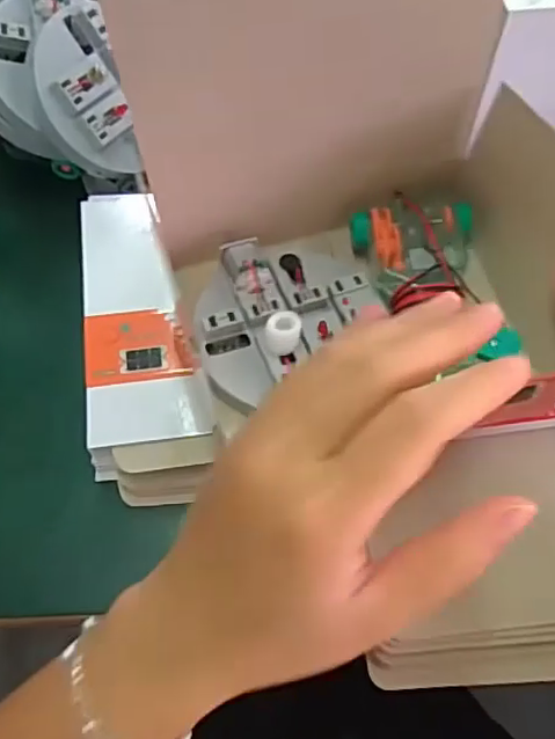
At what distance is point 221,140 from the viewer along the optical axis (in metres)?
0.342

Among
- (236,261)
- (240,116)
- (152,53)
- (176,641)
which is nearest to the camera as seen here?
(176,641)

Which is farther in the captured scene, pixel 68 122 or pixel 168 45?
pixel 68 122

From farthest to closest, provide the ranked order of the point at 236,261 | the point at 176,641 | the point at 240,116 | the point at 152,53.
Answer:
the point at 236,261 → the point at 240,116 → the point at 152,53 → the point at 176,641

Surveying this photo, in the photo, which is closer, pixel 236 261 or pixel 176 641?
pixel 176 641

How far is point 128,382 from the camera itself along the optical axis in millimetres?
382

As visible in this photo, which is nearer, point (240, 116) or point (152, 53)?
point (152, 53)

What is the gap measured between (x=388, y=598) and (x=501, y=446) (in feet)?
0.539

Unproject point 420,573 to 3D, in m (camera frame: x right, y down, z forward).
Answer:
(0.043, 0.062, 0.216)

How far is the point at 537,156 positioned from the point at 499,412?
12.4cm

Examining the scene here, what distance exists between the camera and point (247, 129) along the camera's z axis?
0.342 m

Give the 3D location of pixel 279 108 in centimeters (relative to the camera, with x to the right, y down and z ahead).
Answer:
(0.1, -12.9, 33.9)

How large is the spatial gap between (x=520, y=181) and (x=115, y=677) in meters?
0.291

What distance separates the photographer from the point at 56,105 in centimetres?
39.8

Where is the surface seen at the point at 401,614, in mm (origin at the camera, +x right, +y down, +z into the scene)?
(37, 75, 216)

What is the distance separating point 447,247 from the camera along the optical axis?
38.2 cm

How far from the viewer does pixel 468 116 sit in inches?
13.84

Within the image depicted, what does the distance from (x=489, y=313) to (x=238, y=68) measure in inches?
6.87

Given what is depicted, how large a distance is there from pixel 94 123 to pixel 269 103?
0.129m

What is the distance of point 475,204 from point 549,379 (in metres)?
0.112

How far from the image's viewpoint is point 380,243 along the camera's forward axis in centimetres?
38.3

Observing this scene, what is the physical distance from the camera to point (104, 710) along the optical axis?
0.759ft

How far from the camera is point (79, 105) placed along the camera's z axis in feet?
1.316
